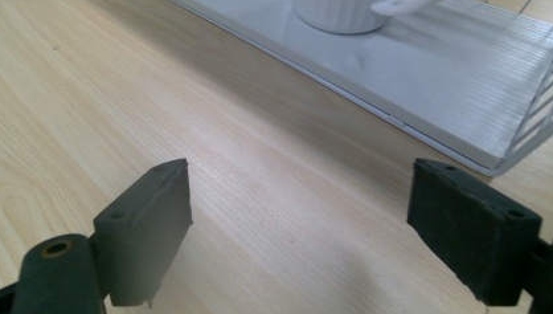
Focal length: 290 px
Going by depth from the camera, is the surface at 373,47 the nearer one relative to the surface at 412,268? No
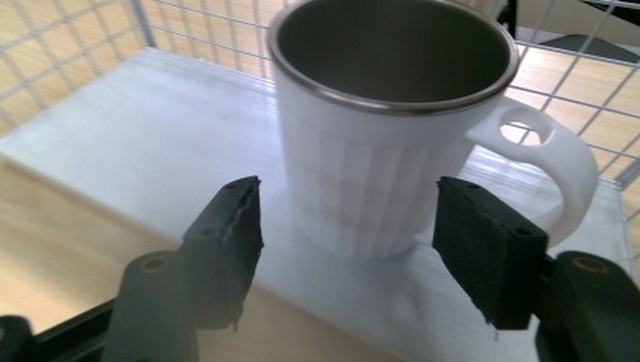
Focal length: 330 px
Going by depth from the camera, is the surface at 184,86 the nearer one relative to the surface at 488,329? No
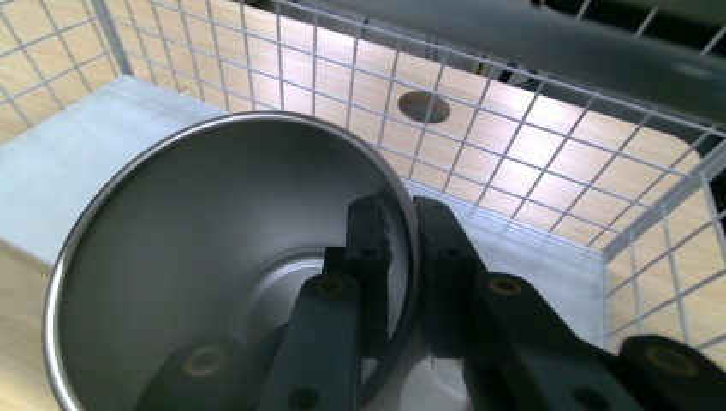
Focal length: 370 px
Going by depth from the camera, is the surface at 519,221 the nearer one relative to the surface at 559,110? Yes
